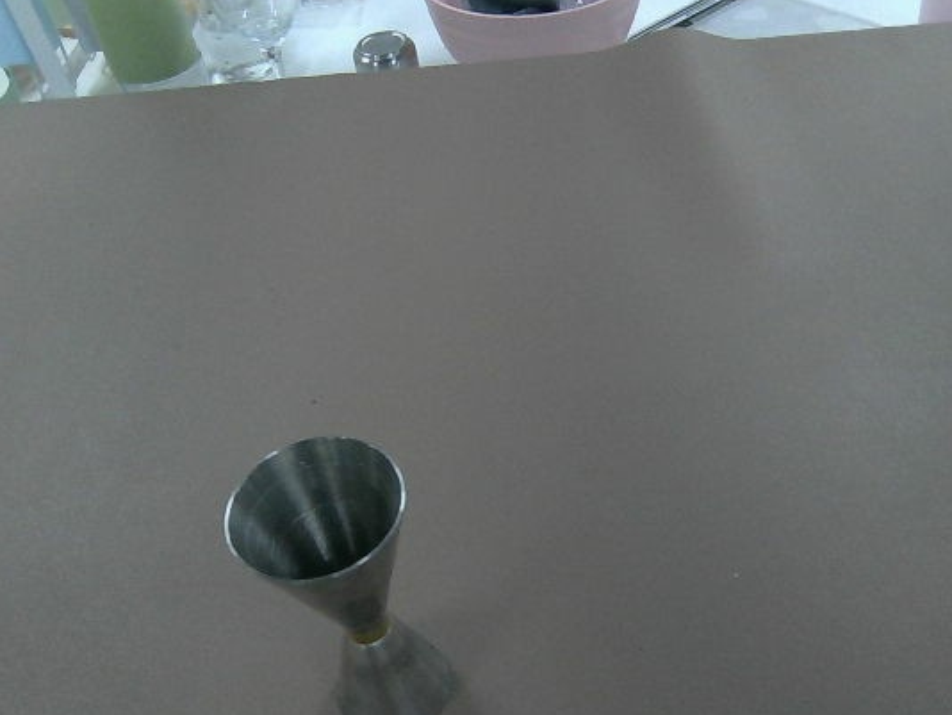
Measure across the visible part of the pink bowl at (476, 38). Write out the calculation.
True size ≈ 16.1 cm
Edge pixels: (437, 28), (630, 28)
Size in pixels = 630 − 437 = 193 px
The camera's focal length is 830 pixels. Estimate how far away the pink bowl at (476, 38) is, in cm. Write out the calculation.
Depth = focal length × true size / size in pixels = 830 × 16.1 / 193 = 69.2 cm
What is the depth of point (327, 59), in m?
0.822
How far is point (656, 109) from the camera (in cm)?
53.3
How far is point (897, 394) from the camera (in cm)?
37.0
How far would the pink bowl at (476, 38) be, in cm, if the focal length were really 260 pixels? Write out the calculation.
Depth = focal length × true size / size in pixels = 260 × 16.1 / 193 = 21.7 cm
